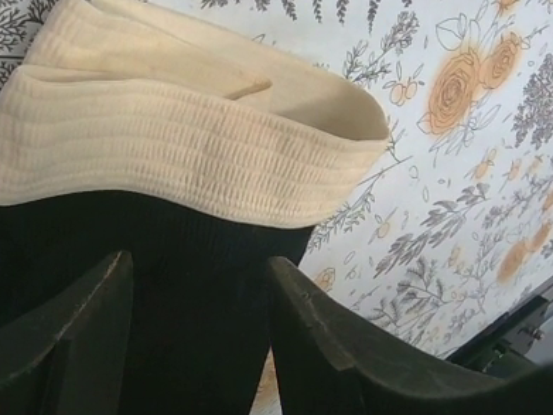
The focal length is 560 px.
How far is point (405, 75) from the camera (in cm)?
24.5
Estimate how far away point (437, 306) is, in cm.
37.9
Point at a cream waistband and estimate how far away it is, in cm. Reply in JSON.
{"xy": [139, 97], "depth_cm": 14.7}
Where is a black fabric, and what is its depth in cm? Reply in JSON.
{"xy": [200, 340], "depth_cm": 21.2}
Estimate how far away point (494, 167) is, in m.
0.340
